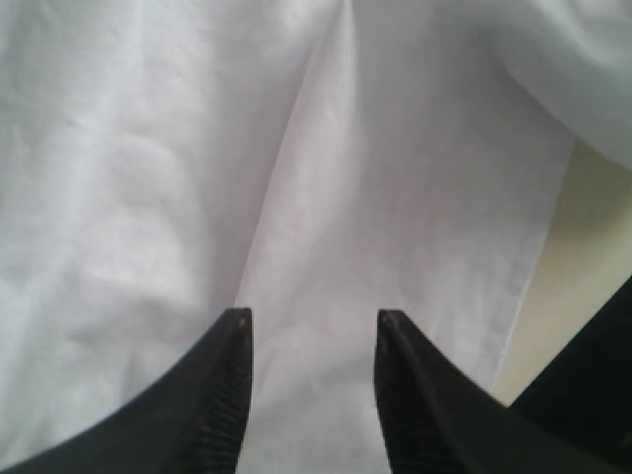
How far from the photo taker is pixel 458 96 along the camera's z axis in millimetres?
219

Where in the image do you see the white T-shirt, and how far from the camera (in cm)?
(148,197), 19.7 cm

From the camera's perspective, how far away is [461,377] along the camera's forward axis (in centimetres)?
8.6

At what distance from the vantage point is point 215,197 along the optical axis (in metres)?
0.203

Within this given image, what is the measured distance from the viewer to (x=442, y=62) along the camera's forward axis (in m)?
0.214

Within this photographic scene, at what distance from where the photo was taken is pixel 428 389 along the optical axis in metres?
0.081

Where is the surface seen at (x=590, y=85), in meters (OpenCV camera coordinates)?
(0.128, -0.060, 0.228)

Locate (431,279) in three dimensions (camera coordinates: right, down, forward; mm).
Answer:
(55, 31, 231)

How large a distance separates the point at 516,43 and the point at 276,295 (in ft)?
0.511

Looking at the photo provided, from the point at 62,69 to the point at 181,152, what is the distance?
5.1 centimetres

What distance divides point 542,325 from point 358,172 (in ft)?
0.419

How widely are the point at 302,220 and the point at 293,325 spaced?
0.048m

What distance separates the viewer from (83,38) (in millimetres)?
181

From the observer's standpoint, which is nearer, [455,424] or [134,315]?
[455,424]

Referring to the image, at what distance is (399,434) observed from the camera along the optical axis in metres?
0.097

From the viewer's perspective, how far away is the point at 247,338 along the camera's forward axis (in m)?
0.107

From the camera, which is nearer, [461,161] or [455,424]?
[455,424]

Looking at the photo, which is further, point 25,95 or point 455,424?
point 25,95
